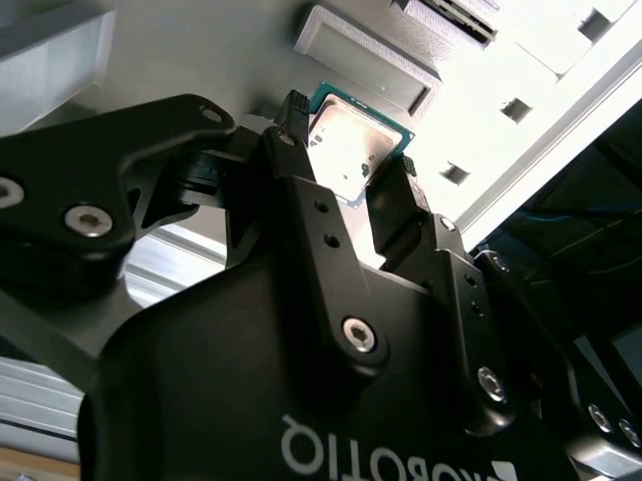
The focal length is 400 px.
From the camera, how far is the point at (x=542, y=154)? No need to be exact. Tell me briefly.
Around 0.19 m.
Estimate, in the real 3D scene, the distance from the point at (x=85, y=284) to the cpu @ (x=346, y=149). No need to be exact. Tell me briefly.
About 0.11 m apart.
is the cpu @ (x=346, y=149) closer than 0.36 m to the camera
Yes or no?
Yes.
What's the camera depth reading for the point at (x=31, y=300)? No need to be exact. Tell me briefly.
I'd say 0.07 m.
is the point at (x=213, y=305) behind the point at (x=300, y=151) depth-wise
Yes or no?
No.
